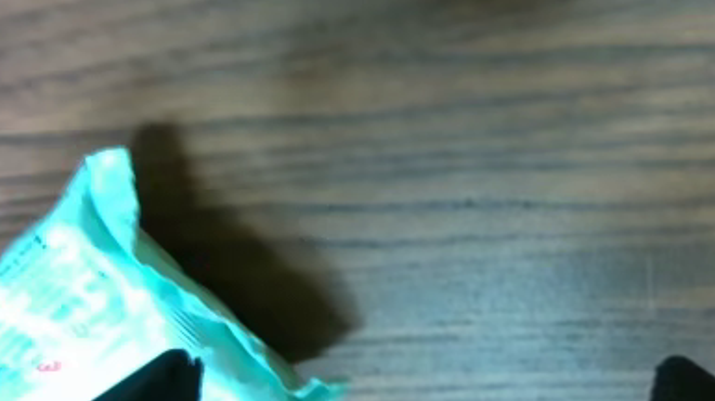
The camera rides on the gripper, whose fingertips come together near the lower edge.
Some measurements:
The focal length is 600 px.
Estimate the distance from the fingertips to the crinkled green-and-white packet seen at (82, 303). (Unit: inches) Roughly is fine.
3in
